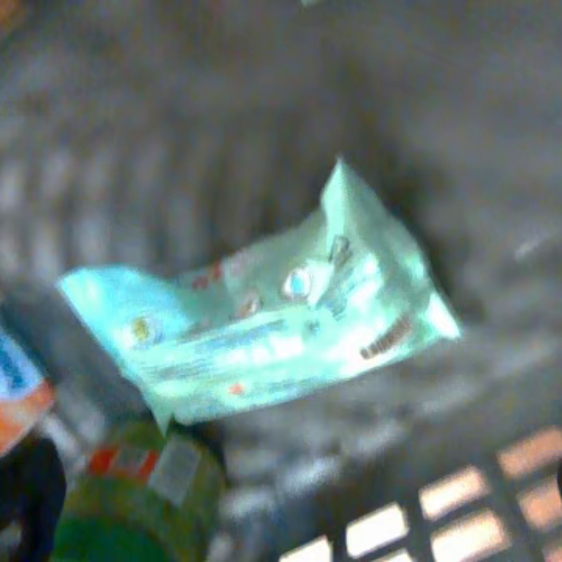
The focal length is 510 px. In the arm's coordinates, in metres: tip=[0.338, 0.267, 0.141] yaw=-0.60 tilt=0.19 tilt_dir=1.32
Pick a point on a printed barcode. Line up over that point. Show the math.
Printed barcode: at (169, 483)
Spot straight below the gripper: (329, 315)
Offset right in the image ~ -0.058 m
Offset up in the image ~ -0.065 m
Image right, in the arm's axes = (cos(yaw), sin(yaw)) = (cos(-0.60), sin(-0.60)) = (0.825, -0.565)
Image up, in the arm's axes = (-sin(yaw), cos(yaw)) = (0.565, 0.825)
Move = offset right * image right + offset up * image up = -0.058 * (0.825, -0.565) + (-0.065) * (0.565, 0.825) = (-0.085, -0.021) m
Goal = tip + move = (0.338, 0.267) + (-0.085, -0.021) = (0.253, 0.246) m
Distance to move = sqrt((-0.085)**2 + (-0.021)**2) = 0.088 m
Lined up already (within 0.02 m)? 0.088 >= 0.02, so no
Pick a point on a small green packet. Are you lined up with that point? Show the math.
Small green packet: at (311, 309)
Spot straight below the gripper: (329, 315)
Offset right in the image ~ -0.006 m
Offset up in the image ~ 0.002 m
Image right, in the arm's axes = (cos(yaw), sin(yaw)) = (cos(-0.60), sin(-0.60)) = (0.825, -0.565)
Image up, in the arm's axes = (-sin(yaw), cos(yaw)) = (0.565, 0.825)
Move = offset right * image right + offset up * image up = -0.006 * (0.825, -0.565) + 0.002 * (0.565, 0.825) = (-0.004, 0.005) m
Goal = tip + move = (0.338, 0.267) + (-0.004, 0.005) = (0.334, 0.272) m
Distance to move = sqrt((-0.004)**2 + 0.005**2) = 0.006 m
Lined up (within 0.02 m)? 0.006 < 0.02, so yes
